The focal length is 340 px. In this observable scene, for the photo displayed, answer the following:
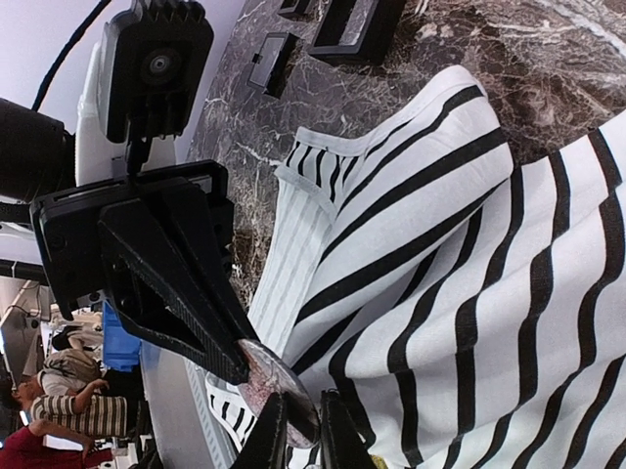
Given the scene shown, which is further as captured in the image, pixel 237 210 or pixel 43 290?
pixel 43 290

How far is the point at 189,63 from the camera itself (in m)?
0.102

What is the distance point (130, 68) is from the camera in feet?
0.292

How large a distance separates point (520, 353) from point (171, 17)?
0.526ft

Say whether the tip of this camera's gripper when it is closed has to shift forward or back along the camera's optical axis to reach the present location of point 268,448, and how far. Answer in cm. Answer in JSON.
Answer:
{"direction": "back", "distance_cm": 3.1}

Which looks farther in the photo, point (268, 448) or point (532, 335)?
point (532, 335)

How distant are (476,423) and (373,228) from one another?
0.090 metres

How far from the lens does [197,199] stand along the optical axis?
0.139 meters

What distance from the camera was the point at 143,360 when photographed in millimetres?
785

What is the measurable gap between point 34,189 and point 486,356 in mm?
236

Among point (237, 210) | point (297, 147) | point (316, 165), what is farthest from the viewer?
point (237, 210)

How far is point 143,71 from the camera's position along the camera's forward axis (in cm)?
9.3

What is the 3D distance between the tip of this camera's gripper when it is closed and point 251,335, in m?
0.029

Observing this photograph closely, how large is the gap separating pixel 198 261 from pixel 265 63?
11.32 inches

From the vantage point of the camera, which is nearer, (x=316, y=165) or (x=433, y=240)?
(x=433, y=240)

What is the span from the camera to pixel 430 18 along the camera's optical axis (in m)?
0.159

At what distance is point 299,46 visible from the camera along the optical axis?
0.291 metres

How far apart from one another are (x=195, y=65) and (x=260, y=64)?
270 millimetres

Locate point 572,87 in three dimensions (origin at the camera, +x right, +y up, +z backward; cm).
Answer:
(10.6, 5.8, -9.4)

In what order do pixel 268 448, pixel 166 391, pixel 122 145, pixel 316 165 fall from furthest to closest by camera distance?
pixel 166 391 > pixel 316 165 > pixel 122 145 > pixel 268 448

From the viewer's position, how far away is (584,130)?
0.091 metres

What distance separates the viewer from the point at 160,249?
0.115m

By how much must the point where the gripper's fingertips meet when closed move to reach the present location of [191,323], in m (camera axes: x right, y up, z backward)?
(-0.039, 0.021, -0.014)

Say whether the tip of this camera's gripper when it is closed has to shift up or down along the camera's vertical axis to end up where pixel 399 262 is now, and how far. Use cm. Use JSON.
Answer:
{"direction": "up", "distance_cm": 4.3}

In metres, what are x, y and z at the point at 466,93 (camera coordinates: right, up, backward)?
(0.055, 0.048, -0.097)

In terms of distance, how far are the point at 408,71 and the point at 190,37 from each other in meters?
0.129

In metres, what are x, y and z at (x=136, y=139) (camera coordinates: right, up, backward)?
(-0.062, 0.036, -0.110)
